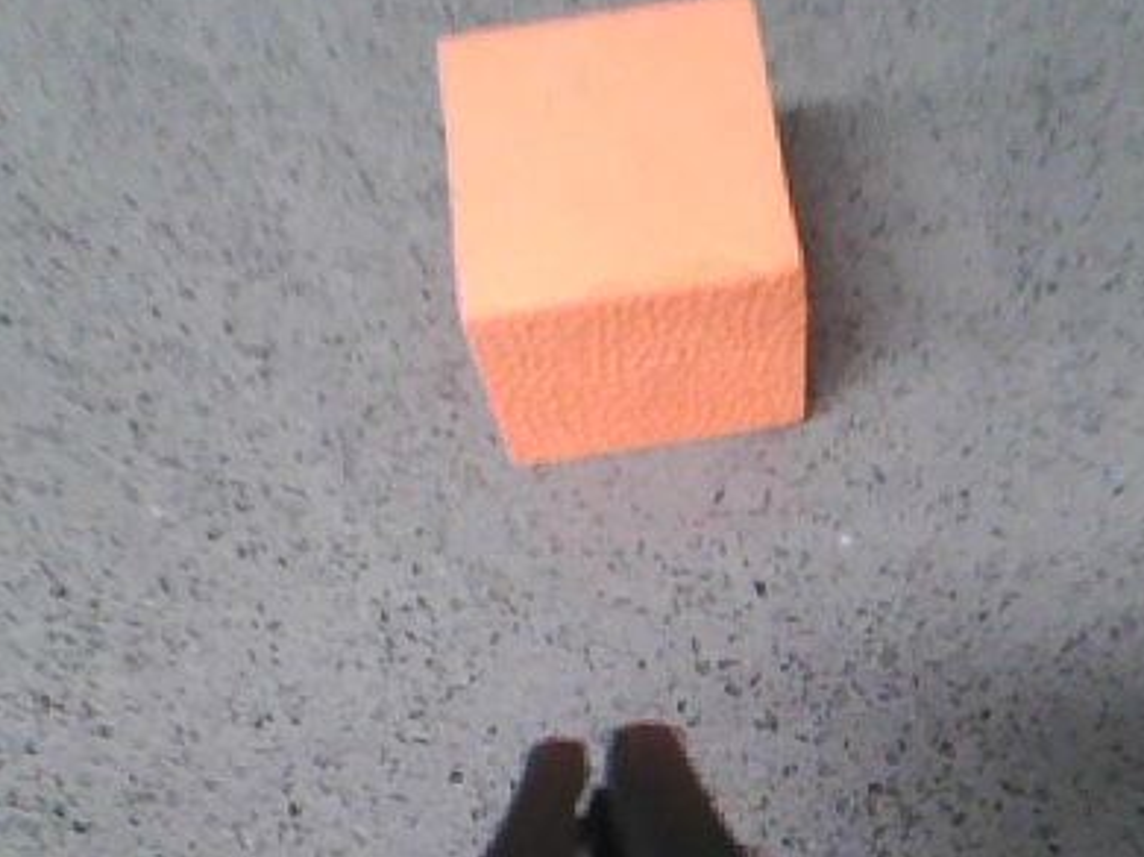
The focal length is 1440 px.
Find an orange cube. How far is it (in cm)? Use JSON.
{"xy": [623, 221], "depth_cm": 24.7}
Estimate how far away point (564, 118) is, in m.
0.258
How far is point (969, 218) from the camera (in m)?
0.309
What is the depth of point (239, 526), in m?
0.296
